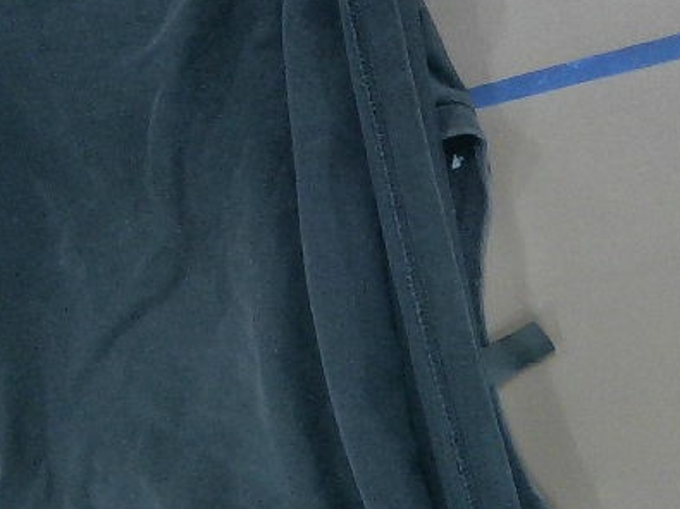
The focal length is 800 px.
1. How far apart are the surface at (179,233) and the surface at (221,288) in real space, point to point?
My estimate is 0.038 m.
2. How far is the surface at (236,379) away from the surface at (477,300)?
Approximately 0.131 m.
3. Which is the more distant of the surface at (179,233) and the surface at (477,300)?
I'd go with the surface at (179,233).
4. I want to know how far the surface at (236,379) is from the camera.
Roughly 0.400 m.
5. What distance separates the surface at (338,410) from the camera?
Roughly 0.342 m from the viewpoint.
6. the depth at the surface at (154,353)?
Approximately 0.430 m.
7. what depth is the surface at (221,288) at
I'd estimate 0.407 m.
